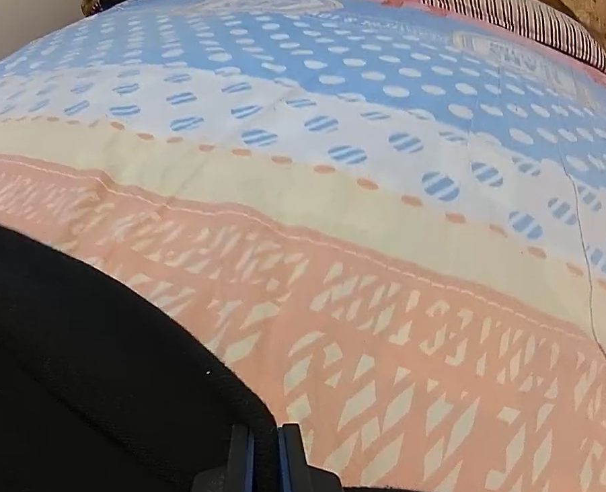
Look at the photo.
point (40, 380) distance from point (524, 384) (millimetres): 232
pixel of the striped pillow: (525, 24)
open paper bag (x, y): can't see any open paper bag
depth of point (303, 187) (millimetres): 282
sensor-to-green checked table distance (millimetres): green checked table not visible
